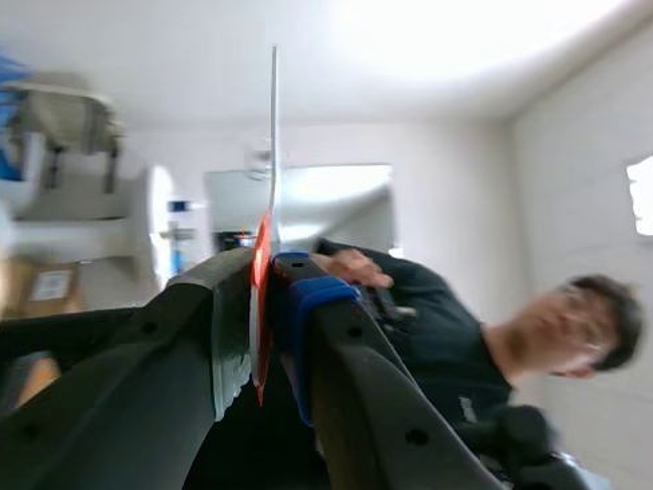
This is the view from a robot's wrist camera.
1. Which is nearer to the camera, would you say: the surface at (x=51, y=23) or the surface at (x=248, y=55)?
The surface at (x=51, y=23).
2. Estimate depth: the surface at (x=559, y=38). [m]
1.85 m.
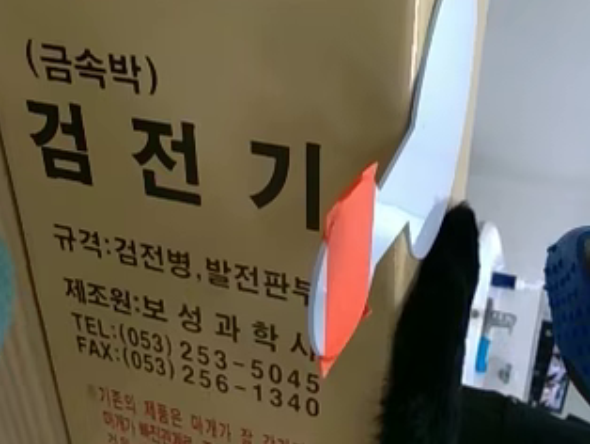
3. Which is nearer to the camera, would you say: the surface at (x=547, y=394) or the surface at (x=141, y=57)?
The surface at (x=141, y=57).
4. Estimate depth: the surface at (x=301, y=70). [m]
0.14 m.
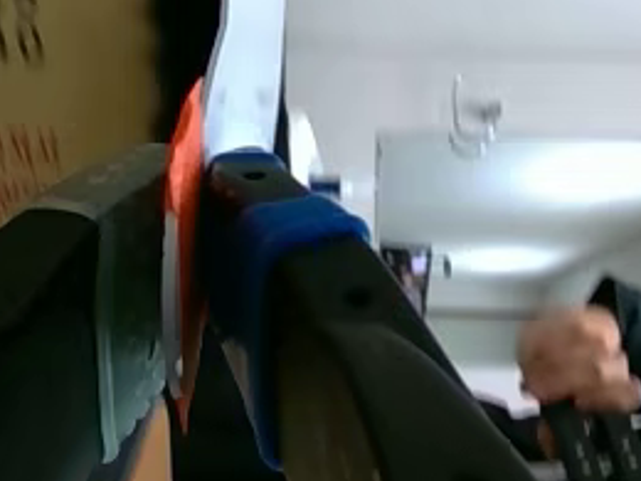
5. Estimate depth: the surface at (x=592, y=198). [m]
2.71 m.
